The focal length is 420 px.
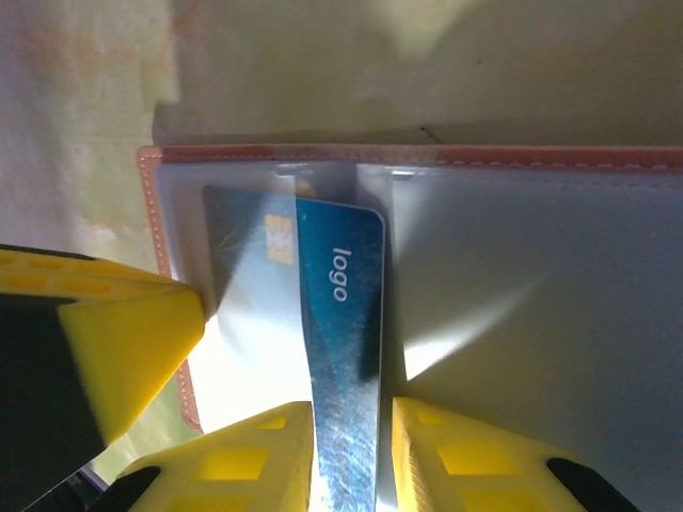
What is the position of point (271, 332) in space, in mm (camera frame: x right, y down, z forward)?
(-19, 20, 109)

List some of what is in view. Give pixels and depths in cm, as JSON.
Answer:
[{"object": "teal-blue credit card", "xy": [343, 320], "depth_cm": 9.2}]

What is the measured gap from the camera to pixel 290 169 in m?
0.09

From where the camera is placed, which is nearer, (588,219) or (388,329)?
(588,219)

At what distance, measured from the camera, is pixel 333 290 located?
9.1 cm

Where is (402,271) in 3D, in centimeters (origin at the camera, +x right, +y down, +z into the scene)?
(1.2, 0.3, 8.3)

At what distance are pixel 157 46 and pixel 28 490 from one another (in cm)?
11.4

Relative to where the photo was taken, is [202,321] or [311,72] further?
[202,321]

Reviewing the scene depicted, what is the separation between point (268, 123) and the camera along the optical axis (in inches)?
3.95

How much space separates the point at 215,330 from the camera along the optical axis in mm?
126

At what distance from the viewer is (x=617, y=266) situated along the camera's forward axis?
0.207 ft

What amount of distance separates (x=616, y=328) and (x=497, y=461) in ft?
0.10

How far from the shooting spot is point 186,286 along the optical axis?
0.12 metres

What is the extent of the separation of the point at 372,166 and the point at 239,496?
0.06 meters

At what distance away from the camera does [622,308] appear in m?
0.06

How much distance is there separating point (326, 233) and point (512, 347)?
0.140ft

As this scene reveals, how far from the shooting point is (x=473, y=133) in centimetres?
7.3

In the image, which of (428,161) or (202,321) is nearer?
(428,161)
